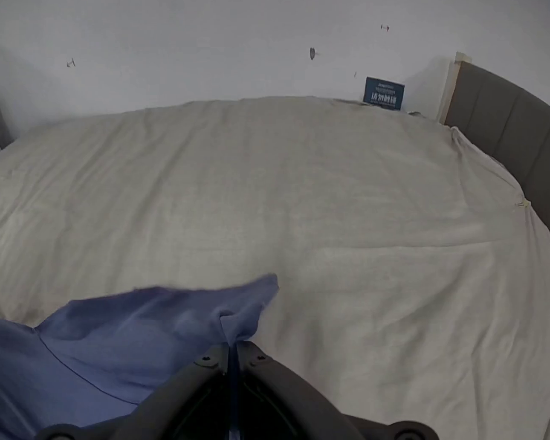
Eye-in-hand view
> Compute the depth of point column 257, row 365 in camera coordinates. Report lengths in cm. Round it.
The depth is 8 centimeters.
> So how far is point column 445, row 201 from point column 64, row 130, in cm? Round it.
About 121 centimeters.
> For point column 125, row 218 and point column 64, row 130, which is farther from the camera?
Point column 64, row 130 is further.
> What's the depth of point column 445, row 201 in this frame, in cm? Round it.
It's 40 centimeters away.
> depth of point column 383, row 146
Report lengths in cm. Round it.
Roughly 55 centimeters from the viewpoint.
